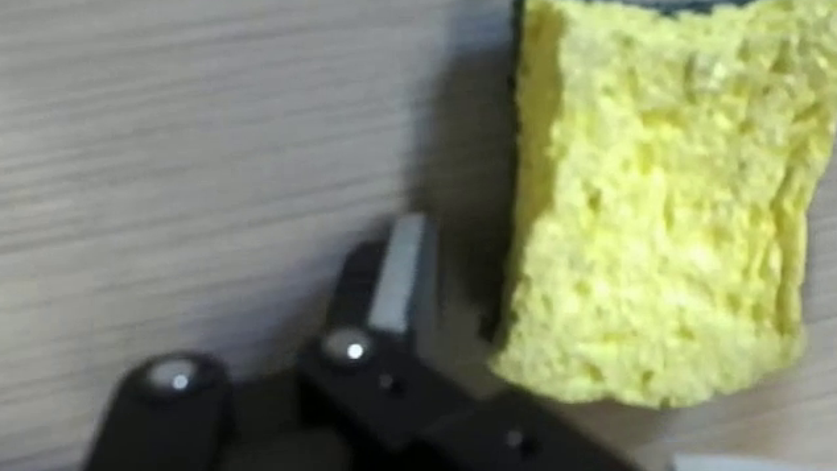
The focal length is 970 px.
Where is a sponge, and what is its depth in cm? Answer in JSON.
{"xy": [683, 100], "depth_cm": 14.2}
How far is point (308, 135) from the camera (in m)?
0.145
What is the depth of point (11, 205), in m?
0.139
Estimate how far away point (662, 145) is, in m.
0.143
